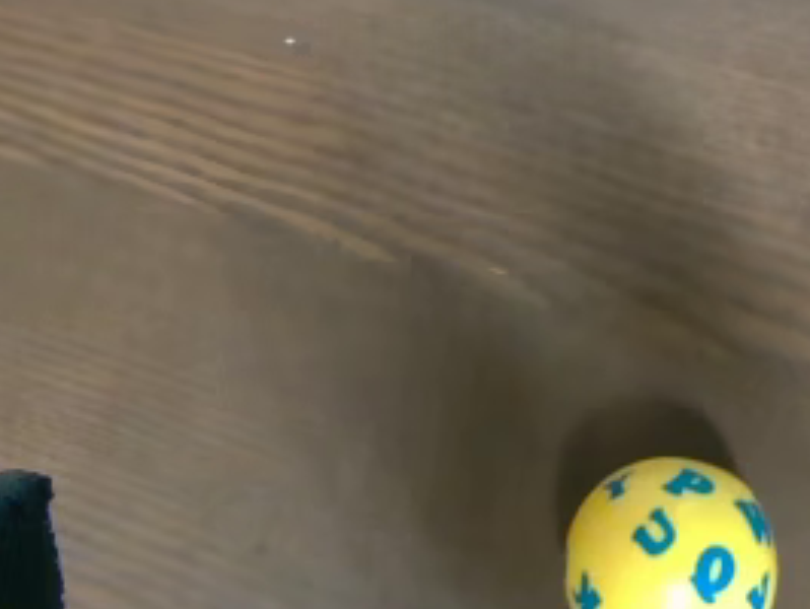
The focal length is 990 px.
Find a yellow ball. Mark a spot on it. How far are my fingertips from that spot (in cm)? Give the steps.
Where the fingertips would meet: at (505, 529), depth ~ 9.5 cm
Yellow ball: at (674, 558), depth ~ 28.1 cm
Forward = object depth - fingertip depth = 28.1 - 9.5 = 18.6 cm
Right of the fingertips ~ 4.6 cm
Down from the fingertips ~ 7.4 cm
Total distance = sqrt(forward**2 + right**2 + down**2) = sqrt(18.6**2 + 4.6**2 + 7.4**2) = 20.5 cm
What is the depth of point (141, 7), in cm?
46.0
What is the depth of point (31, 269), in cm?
38.8
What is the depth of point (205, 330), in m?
0.379
